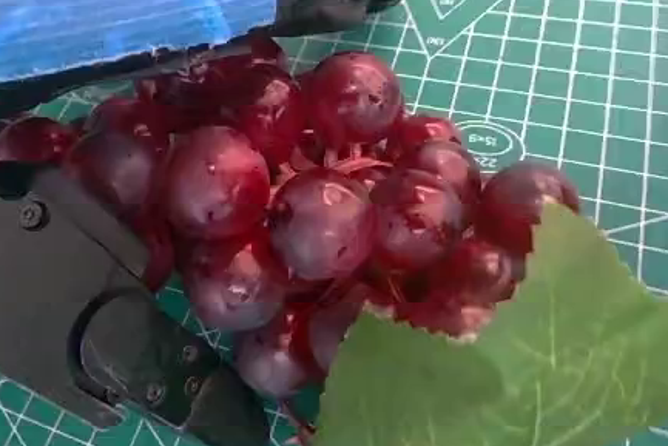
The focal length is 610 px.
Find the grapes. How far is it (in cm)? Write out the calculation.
Position in the image: (304, 202)
Edges: (321, 168), (321, 280)
Size in the image = 280 - 168 = 112 px
Physical size ≈ 2.0 cm
Distance from the camera = focal length · physical size / size in the image = 610 · 2.0 / 112 = 10.9 cm
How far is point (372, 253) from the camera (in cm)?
11.2
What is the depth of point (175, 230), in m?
0.112
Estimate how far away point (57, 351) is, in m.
0.084
